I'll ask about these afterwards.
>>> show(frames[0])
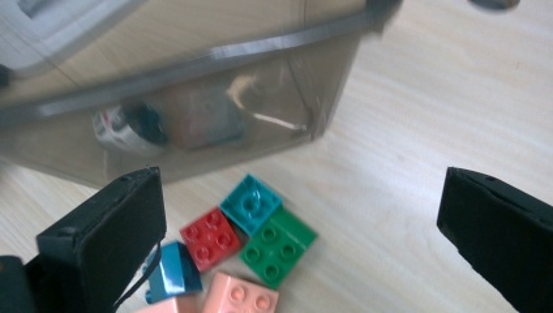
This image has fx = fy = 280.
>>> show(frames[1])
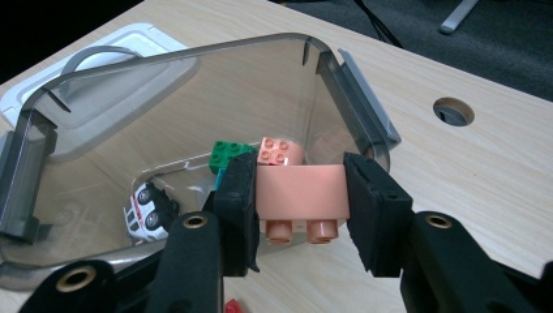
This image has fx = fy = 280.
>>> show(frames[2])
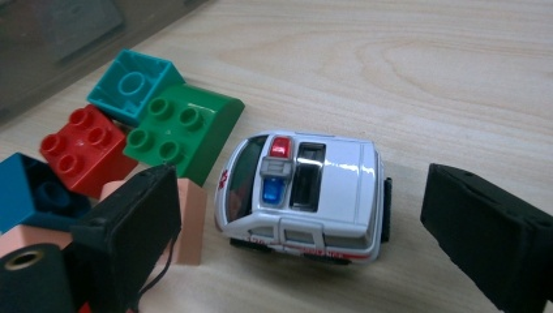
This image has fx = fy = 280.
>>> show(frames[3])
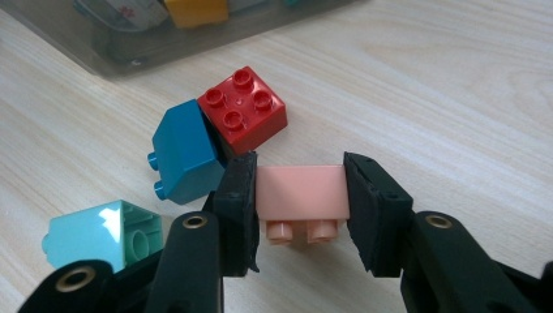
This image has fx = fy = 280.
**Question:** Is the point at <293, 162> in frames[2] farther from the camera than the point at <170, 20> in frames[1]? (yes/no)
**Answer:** No

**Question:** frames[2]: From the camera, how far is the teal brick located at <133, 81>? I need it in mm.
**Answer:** 137 mm

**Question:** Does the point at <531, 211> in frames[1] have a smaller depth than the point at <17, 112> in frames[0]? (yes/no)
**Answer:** No

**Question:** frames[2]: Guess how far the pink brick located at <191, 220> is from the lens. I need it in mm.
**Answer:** 111 mm

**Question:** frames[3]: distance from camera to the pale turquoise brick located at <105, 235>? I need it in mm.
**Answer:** 103 mm

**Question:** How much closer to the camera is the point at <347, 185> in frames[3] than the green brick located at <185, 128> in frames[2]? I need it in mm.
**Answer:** 20 mm

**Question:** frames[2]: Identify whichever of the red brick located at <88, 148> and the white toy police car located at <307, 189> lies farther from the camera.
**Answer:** The red brick

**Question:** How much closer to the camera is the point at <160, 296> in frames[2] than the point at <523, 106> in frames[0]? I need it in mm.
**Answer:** 117 mm

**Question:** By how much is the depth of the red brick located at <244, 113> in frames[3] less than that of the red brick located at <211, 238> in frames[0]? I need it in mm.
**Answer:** 58 mm

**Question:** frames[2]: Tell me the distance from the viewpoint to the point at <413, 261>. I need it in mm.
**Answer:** 104 mm

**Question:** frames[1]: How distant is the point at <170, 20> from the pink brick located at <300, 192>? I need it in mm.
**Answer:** 488 mm

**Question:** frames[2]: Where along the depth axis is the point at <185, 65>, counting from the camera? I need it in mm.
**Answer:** 160 mm

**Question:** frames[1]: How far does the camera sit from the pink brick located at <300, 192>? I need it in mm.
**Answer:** 100 mm

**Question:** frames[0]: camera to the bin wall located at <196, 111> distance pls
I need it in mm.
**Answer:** 150 mm

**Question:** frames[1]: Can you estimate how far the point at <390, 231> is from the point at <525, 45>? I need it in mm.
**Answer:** 1909 mm

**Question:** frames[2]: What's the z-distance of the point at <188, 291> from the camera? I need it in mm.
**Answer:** 113 mm

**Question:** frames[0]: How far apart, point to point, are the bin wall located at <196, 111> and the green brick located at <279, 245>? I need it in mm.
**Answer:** 98 mm

